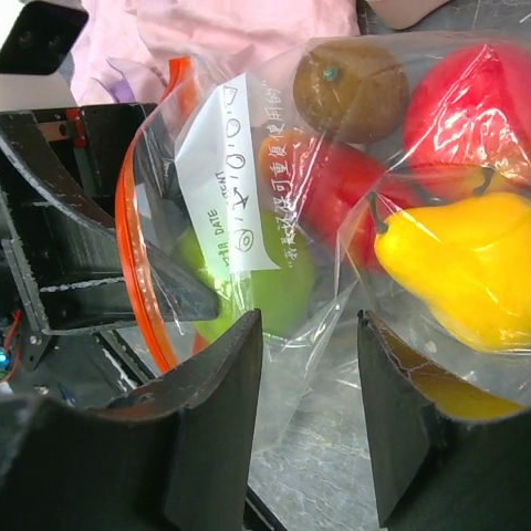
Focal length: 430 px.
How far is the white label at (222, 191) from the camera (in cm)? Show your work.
Real size: about 8.4 cm
Opposite edges: (207, 99), (236, 273)
Size in the image = sqrt((236 - 207)^2 + (273 - 99)^2) = 176 px
Distance from the camera = focal length * real size / size in the image = 430 * 8.4 / 176 = 20.5 cm
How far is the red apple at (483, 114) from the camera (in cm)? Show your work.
Real size: about 6.4 cm
Opposite edges: (473, 44), (495, 188)
Size in the image = sqrt((495 - 473)^2 + (188 - 44)^2) = 146 px
Distance from the camera = focal length * real size / size in the image = 430 * 6.4 / 146 = 18.8 cm
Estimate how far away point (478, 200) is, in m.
0.183
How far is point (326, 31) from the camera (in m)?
0.292
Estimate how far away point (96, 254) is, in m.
0.196
